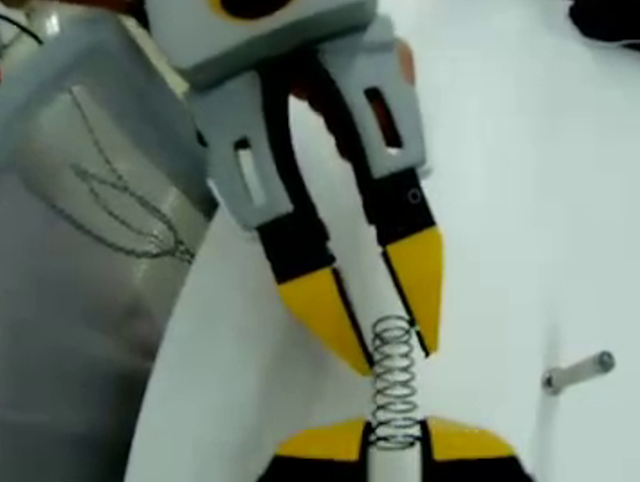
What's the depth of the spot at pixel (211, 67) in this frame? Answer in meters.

0.106 meters

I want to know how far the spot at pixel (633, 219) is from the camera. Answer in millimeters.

224 millimeters

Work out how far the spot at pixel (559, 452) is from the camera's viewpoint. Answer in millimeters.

160 millimeters

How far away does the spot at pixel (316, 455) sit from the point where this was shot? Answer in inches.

3.1 inches

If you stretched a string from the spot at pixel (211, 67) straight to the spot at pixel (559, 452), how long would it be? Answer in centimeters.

24.7 centimeters

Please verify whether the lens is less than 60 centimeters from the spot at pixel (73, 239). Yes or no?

yes

